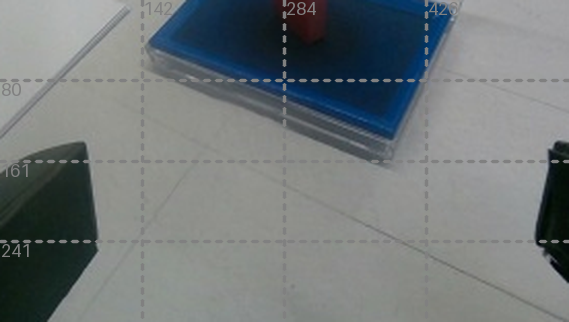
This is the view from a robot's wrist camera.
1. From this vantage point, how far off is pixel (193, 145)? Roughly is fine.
0.21 m
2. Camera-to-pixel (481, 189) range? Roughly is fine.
0.19 m
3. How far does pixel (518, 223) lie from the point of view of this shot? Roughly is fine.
0.18 m
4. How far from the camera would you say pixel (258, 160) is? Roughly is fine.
0.20 m
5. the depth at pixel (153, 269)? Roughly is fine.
0.18 m
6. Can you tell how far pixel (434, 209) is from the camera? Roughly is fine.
0.19 m
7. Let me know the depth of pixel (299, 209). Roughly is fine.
0.19 m
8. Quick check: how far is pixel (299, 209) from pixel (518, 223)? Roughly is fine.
0.09 m
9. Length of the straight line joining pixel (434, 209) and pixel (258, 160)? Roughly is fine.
0.08 m
